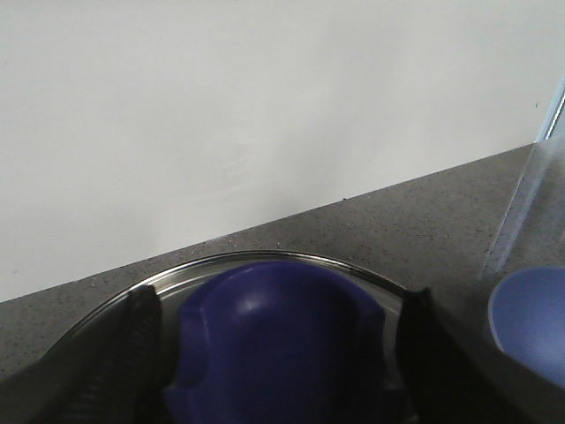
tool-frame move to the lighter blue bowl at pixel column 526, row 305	Right 185 millimeters; down 121 millimeters; forward 179 millimeters
